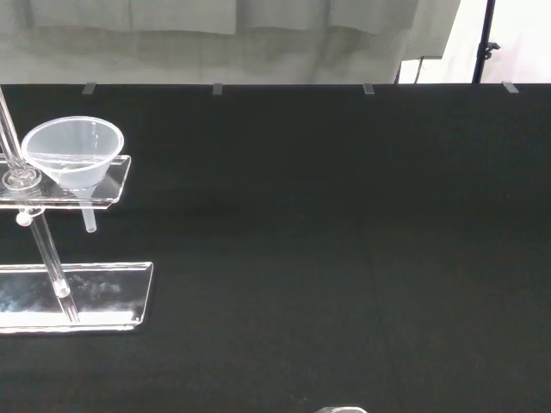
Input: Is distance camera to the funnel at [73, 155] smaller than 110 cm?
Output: Yes.
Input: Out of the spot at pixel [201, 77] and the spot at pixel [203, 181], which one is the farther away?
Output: spot at pixel [201, 77]
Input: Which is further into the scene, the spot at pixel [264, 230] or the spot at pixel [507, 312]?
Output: spot at pixel [264, 230]
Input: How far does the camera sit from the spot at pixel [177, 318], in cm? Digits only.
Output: 61.1
